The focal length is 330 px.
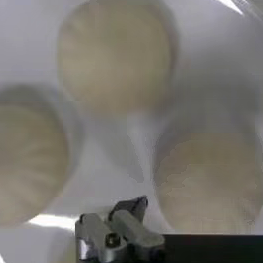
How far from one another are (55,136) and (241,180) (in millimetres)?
135

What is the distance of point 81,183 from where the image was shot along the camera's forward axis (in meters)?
0.247

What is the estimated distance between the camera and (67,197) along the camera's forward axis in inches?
9.79

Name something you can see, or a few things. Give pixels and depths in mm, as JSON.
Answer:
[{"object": "plate", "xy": [255, 71], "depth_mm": 236}]

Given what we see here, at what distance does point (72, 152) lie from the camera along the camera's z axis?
245 mm

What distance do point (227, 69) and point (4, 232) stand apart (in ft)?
0.645

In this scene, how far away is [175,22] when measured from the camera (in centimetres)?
23.6

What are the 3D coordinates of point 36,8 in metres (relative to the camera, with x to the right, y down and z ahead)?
(-0.064, -0.085, 0.239)

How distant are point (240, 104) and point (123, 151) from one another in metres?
0.094

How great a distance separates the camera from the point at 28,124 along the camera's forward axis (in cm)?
24.0

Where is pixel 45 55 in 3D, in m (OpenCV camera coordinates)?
(-0.058, -0.053, 0.242)

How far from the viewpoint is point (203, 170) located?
0.744ft

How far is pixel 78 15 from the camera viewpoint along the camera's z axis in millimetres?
237

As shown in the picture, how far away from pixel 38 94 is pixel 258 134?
0.162 m

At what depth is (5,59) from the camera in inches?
9.53
